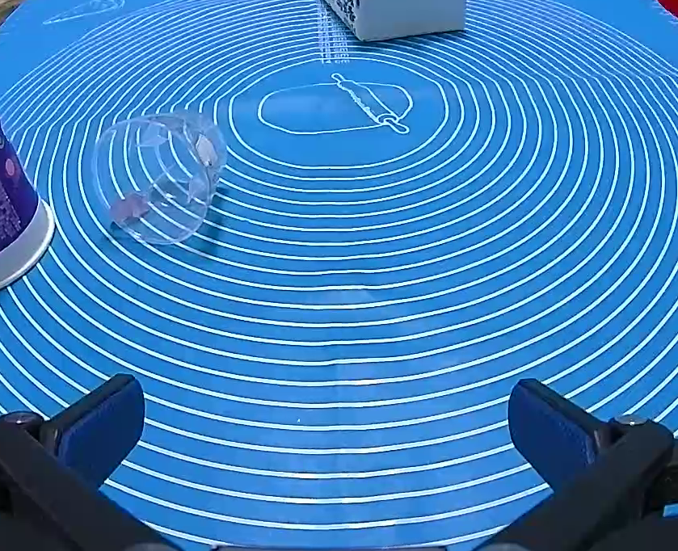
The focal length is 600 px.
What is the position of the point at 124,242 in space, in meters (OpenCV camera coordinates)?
(-0.108, -0.016, 0.289)

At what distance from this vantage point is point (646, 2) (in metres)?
0.500

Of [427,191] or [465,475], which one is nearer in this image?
[465,475]

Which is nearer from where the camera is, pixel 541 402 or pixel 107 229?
pixel 541 402

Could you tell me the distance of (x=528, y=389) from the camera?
134 mm

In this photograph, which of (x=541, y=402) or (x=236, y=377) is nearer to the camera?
(x=541, y=402)

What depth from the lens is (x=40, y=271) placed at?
0.277m

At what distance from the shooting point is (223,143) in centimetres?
34.3

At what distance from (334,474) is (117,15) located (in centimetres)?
48.0

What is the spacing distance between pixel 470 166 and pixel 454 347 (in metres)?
0.124

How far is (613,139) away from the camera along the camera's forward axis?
337 mm

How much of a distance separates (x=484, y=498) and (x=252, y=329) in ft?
0.381

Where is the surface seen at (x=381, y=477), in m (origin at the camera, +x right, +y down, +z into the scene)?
(0.015, 0.071, 0.204)

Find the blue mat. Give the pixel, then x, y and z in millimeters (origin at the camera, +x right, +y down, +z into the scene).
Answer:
(490,277), at (68, 1, 265)

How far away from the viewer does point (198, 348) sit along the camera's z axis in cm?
24.4

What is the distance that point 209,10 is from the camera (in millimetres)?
494

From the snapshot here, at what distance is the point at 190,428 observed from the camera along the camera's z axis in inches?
8.60

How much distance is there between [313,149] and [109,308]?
0.478 feet
